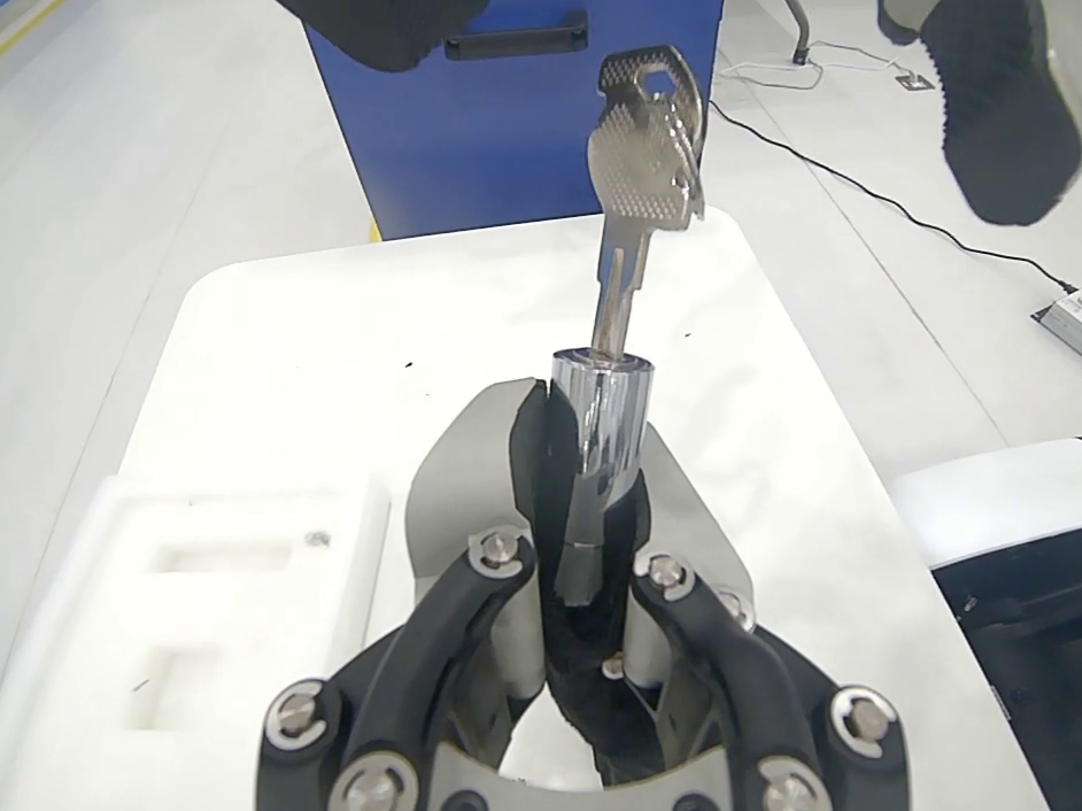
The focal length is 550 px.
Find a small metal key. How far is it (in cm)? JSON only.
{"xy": [643, 146], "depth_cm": 9.5}
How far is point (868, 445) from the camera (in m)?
1.153
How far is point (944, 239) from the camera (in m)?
1.540
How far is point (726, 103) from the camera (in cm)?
201.4
